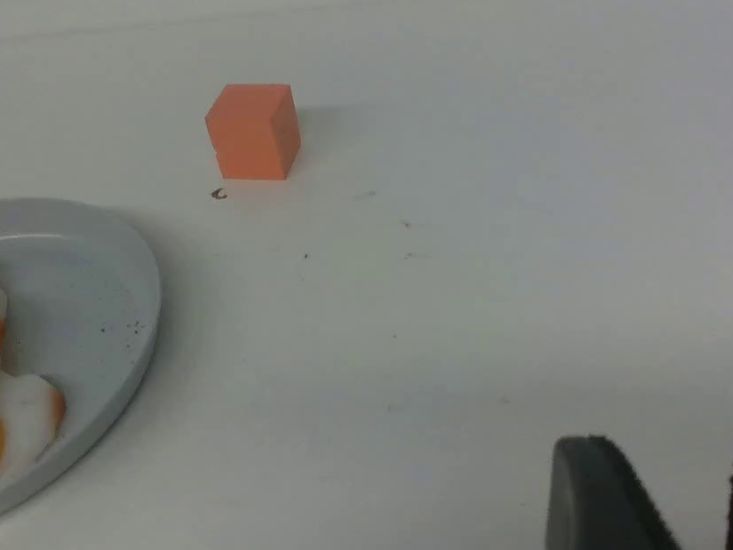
In terms of depth, which comes first from the camera: the spot at pixel (60, 127) or the grey plate at pixel (120, 288)?
the grey plate at pixel (120, 288)
I'm checking: the spot at pixel (54, 296) further than 20 centimeters from the camera? Reply YES or NO.
YES
Which is the more faraway one, the spot at pixel (440, 438) or the spot at pixel (104, 258)?
the spot at pixel (104, 258)
How far does the spot at pixel (60, 127) sit from the spot at pixel (77, 16) (centimetres)?
13.1 centimeters
